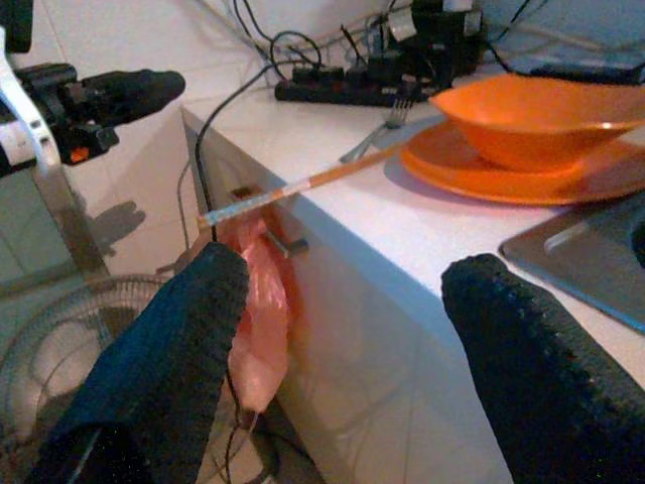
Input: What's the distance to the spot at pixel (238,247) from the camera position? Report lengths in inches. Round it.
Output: 21 inches.
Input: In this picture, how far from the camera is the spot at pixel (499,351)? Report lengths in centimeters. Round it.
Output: Estimated at 8 centimeters.
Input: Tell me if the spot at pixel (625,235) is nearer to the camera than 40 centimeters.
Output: yes
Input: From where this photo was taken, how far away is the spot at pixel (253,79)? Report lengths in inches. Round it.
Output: It's 31 inches away.
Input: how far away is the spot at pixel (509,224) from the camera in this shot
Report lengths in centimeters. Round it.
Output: Its depth is about 31 centimeters.
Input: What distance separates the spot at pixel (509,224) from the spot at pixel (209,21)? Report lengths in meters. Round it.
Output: About 0.65 meters.
